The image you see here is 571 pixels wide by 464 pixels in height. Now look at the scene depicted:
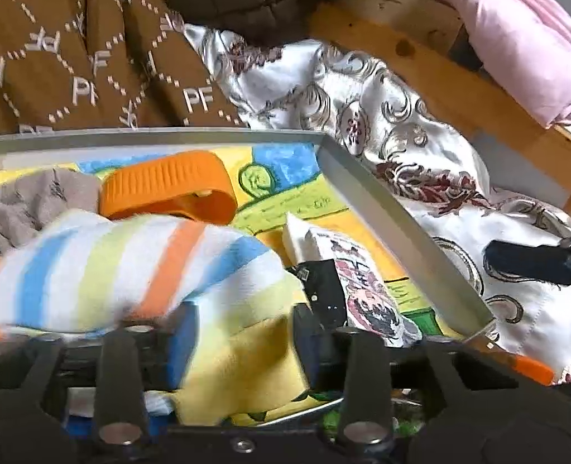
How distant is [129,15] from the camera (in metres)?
0.392

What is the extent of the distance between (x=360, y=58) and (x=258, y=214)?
28.8cm

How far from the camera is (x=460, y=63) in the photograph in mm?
481

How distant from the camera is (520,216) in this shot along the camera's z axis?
1.305 ft

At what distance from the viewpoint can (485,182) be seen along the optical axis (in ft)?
1.410

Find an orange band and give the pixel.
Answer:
(172,185)

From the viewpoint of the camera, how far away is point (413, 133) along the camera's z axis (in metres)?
0.479

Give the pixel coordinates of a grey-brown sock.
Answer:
(33,202)

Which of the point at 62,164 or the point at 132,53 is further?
the point at 132,53

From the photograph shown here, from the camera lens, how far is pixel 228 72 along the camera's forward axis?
54.7cm

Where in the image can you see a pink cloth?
[524,34]

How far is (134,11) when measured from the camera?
393 mm

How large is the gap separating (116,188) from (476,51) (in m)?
0.444

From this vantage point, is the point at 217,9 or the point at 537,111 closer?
the point at 537,111

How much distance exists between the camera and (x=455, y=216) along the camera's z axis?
0.358 metres

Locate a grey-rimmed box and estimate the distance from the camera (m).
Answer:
(396, 213), 0.340 m

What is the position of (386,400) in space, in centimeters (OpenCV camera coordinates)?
(1.9, 3.1, 7.1)

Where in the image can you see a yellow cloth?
[239,364]

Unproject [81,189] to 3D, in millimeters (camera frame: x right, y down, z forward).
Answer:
(-141, -29, 264)

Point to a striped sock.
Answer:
(105, 274)

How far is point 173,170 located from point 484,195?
329 mm

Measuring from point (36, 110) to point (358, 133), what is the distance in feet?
1.201

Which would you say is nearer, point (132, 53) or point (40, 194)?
point (40, 194)
